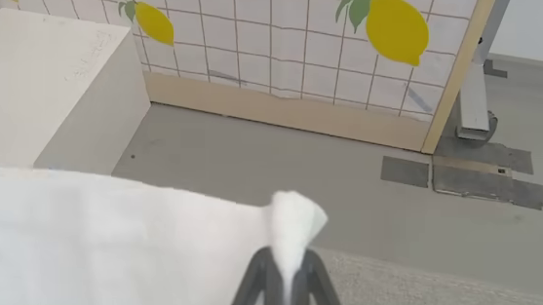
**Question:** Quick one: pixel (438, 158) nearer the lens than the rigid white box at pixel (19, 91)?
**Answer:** No

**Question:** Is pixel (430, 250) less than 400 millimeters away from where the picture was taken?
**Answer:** No

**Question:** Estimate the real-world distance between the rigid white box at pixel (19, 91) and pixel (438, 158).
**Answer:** 608 millimeters

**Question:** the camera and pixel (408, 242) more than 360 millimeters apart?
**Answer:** Yes

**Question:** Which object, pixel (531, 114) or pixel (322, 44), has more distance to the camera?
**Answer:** Pixel (531, 114)

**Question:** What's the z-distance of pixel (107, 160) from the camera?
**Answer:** 731 millimeters

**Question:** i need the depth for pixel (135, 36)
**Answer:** 750 millimeters

